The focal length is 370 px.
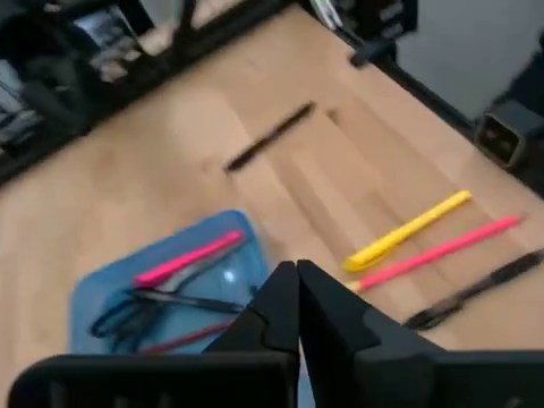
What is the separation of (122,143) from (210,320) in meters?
0.337

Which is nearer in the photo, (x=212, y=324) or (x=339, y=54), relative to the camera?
(x=212, y=324)

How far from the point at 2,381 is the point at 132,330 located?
0.183 metres

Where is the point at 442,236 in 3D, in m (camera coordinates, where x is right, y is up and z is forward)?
(0.158, -0.030, 0.346)

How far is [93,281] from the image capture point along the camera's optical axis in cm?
39.6

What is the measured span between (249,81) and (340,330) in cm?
53.1

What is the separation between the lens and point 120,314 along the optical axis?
390 mm

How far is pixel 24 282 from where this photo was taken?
47.7cm

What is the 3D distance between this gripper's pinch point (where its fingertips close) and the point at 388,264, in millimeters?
259

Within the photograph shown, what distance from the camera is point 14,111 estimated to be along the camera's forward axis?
1.172ft

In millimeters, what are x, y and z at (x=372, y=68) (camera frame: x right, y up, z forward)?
(131, 178, 488)

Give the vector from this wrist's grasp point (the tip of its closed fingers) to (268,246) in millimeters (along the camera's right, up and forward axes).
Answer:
(-11, -26, 286)

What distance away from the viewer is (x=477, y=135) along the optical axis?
1.197 ft

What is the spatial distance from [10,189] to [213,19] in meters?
0.454

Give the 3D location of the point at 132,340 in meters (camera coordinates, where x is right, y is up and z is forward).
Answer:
(-0.145, -0.142, 0.373)

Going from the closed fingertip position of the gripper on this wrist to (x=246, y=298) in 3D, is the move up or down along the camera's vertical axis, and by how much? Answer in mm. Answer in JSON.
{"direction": "down", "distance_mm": 76}

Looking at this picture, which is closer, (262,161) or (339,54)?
(262,161)

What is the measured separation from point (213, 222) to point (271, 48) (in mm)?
329

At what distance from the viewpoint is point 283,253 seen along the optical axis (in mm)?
386

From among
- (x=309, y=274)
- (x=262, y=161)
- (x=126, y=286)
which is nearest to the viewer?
(x=309, y=274)

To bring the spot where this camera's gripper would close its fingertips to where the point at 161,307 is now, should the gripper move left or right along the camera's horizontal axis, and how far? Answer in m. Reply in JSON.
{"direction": "left", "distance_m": 0.124}

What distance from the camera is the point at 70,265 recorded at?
0.468m

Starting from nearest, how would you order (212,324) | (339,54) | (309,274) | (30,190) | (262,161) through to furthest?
1. (309,274)
2. (212,324)
3. (262,161)
4. (339,54)
5. (30,190)

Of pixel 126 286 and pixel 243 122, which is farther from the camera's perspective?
pixel 243 122

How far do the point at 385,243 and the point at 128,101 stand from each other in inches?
19.24

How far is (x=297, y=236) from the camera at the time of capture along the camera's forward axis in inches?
15.44

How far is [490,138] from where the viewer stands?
350mm
